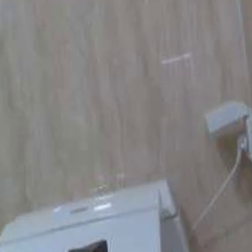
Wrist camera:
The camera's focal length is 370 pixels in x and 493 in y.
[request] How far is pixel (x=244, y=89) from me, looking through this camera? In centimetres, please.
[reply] 97.1
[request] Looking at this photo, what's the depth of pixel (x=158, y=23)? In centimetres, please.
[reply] 100.2
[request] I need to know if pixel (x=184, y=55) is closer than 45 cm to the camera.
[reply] no
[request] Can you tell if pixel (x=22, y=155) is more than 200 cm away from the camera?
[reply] no
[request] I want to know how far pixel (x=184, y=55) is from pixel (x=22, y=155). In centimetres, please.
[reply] 48.6
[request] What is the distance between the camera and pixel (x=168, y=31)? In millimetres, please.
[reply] 999
